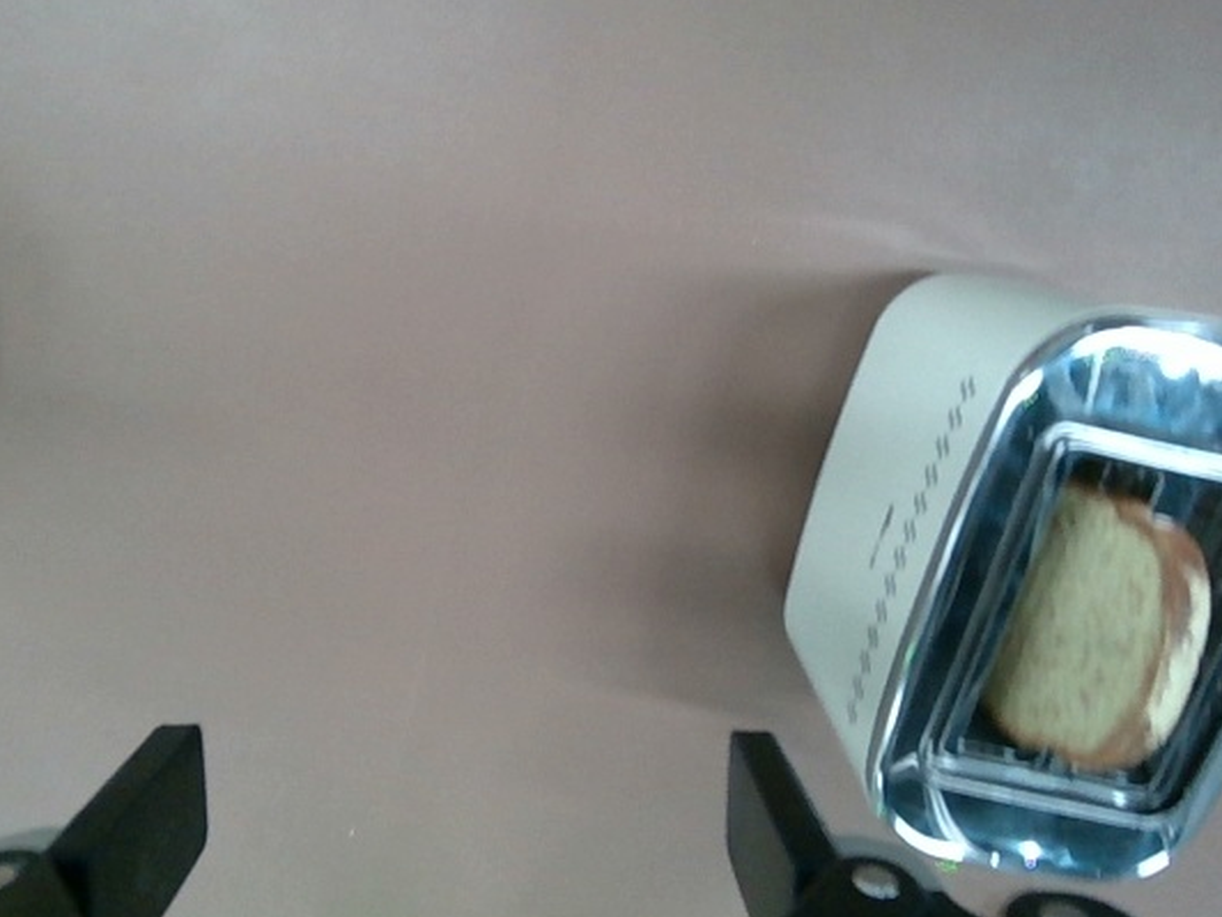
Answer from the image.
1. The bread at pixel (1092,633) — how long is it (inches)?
4.1 in or so.
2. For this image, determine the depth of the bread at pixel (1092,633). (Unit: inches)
Maybe 13.6 in.
